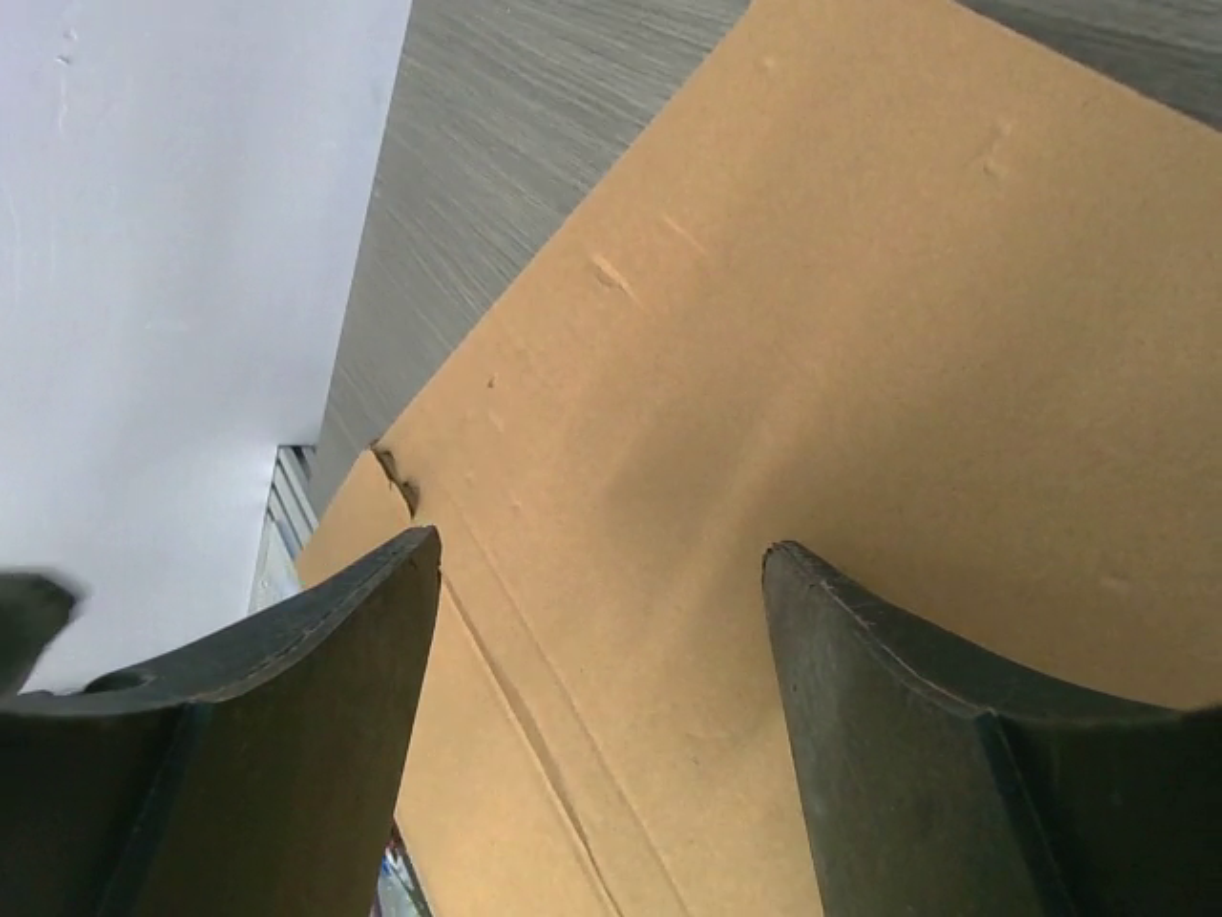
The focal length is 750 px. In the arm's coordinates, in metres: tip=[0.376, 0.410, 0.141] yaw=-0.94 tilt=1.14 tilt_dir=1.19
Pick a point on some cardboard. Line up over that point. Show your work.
Cardboard: at (909, 239)
Where the gripper would land: (902, 519)
Offset right in the image ≈ 0.036 m
Offset up in the image ≈ 0.066 m
Image right, in the arm's axes = (cos(yaw), sin(yaw)) = (cos(-0.94), sin(-0.94)) = (0.590, -0.808)
Image up, in the arm's axes = (-sin(yaw), cos(yaw)) = (0.808, 0.590)
Move = offset right * image right + offset up * image up = 0.036 * (0.590, -0.808) + 0.066 * (0.808, 0.590) = (0.075, 0.010) m
Goal = tip + move = (0.376, 0.410) + (0.075, 0.010) = (0.451, 0.420) m
Distance to move = sqrt(0.075^2 + 0.010^2) = 0.076 m
Lined up to begin with (within 0.02 m)? 0.076 >= 0.02, so no
